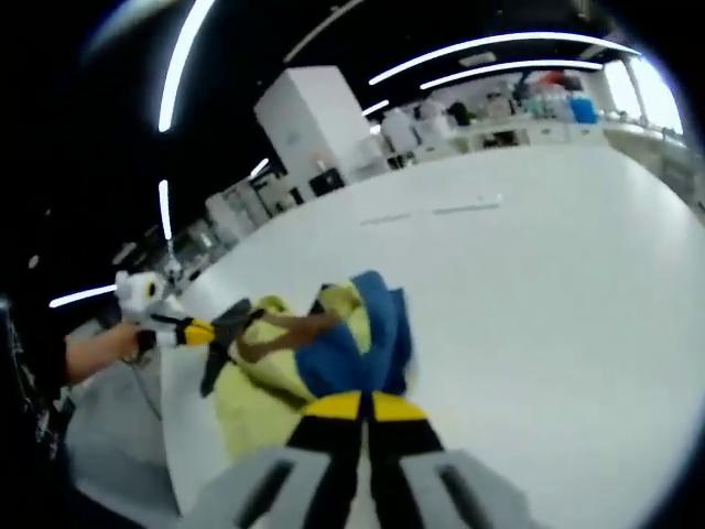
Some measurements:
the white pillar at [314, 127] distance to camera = 2348 mm
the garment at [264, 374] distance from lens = 162 mm
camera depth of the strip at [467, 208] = 333 mm
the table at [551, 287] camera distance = 145 mm
